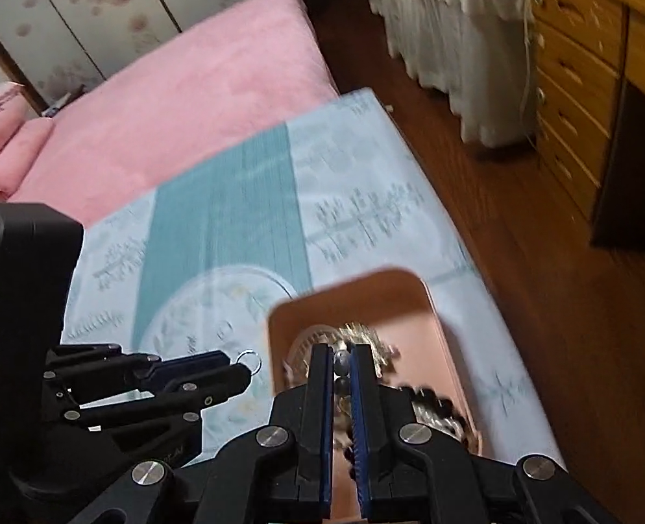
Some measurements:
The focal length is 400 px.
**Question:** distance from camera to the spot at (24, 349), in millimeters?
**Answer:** Roughly 100 mm

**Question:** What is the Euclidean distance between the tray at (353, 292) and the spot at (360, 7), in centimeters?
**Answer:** Roughly 283.6 cm

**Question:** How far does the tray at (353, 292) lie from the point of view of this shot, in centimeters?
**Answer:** Roughly 33.3 cm

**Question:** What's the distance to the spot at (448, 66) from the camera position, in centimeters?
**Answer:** Roughly 124.8 cm

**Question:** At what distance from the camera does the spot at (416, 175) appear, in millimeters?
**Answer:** Roughly 426 mm

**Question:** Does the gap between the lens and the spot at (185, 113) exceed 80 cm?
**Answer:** Yep

